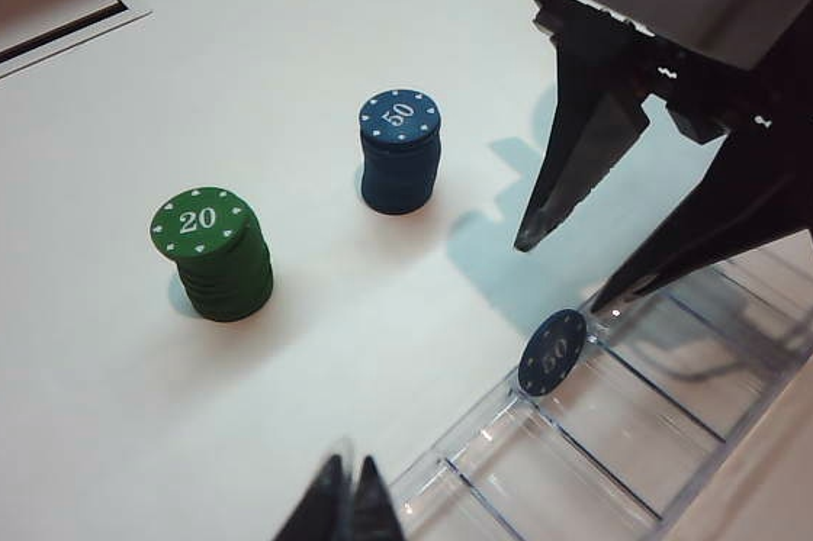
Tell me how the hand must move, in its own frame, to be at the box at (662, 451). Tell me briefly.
The gripper should go 0.103m right, 0.121m down and 0.114m forward.
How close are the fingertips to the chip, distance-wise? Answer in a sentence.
From the fingertips, the distance to the chip comes to 0.174m.
